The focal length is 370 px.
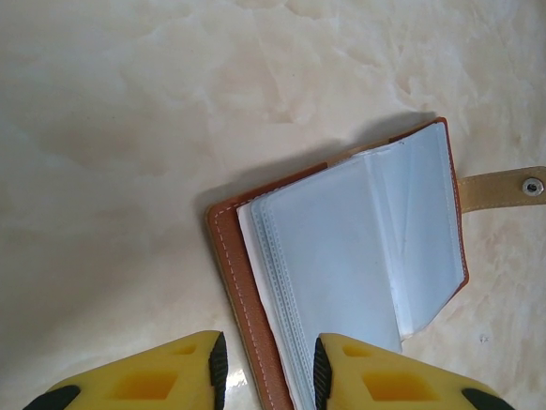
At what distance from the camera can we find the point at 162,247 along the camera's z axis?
11.5cm

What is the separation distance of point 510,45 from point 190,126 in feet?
0.894

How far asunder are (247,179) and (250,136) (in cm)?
1.6

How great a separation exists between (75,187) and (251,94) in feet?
0.224

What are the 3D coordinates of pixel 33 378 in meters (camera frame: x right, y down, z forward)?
(-0.063, 0.046, 0.094)

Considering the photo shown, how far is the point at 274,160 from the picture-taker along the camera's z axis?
14.2 centimetres

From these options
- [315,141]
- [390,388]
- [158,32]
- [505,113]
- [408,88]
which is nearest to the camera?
[390,388]

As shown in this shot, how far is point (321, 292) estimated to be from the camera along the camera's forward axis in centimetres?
14.1

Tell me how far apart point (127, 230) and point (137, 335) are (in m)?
0.032

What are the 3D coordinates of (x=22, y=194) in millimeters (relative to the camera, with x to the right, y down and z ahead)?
(-64, -3, 92)

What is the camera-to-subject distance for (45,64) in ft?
0.313

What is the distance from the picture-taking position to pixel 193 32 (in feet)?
0.397

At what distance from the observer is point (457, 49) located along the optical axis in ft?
0.748

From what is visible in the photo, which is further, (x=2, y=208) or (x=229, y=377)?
(x=229, y=377)

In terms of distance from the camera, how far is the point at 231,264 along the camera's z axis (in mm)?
124

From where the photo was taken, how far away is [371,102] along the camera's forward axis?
0.177 metres

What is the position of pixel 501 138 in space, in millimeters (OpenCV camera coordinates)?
(166, -48, 269)

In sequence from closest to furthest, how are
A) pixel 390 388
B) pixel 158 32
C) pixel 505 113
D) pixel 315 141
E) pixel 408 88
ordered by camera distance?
pixel 390 388 → pixel 158 32 → pixel 315 141 → pixel 408 88 → pixel 505 113

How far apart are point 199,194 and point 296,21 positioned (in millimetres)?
82

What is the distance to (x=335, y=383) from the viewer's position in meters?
0.070

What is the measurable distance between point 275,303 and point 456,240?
131mm

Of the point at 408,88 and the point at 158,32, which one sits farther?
the point at 408,88

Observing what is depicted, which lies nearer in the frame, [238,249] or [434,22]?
[238,249]
